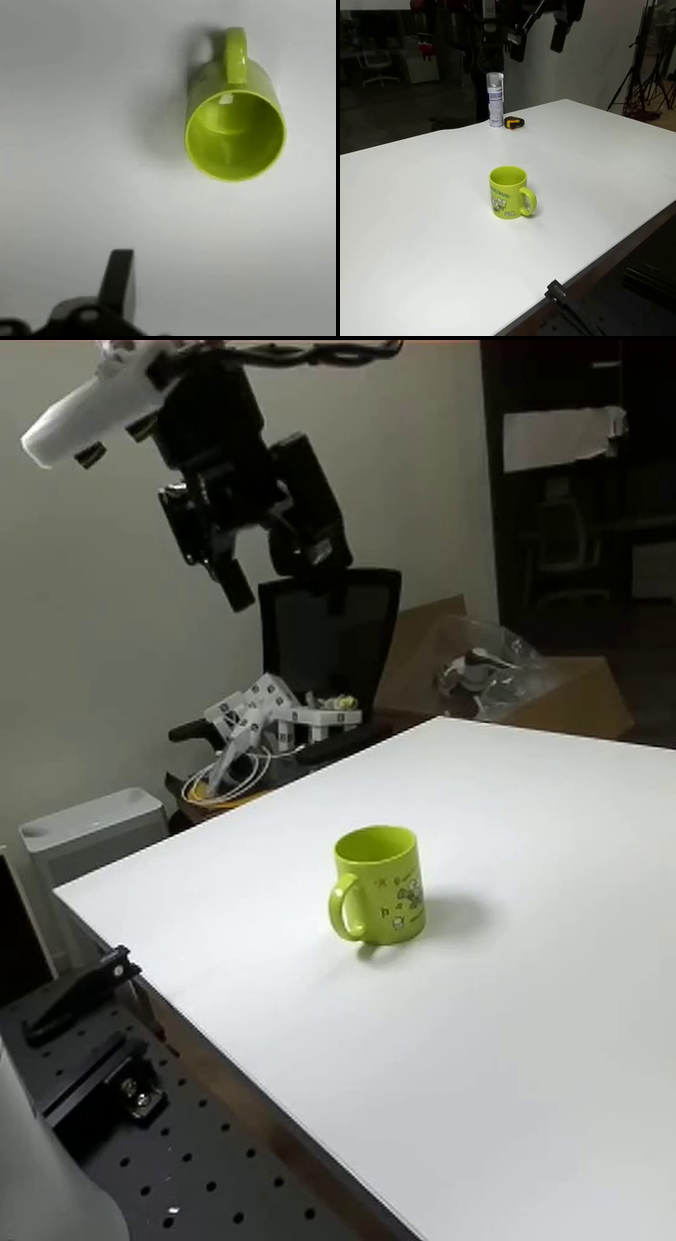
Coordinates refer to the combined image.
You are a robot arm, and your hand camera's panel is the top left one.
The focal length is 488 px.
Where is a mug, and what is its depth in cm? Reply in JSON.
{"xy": [233, 137], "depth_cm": 50.0}
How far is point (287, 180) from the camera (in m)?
0.545
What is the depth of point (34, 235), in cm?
59.9
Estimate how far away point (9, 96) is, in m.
0.496
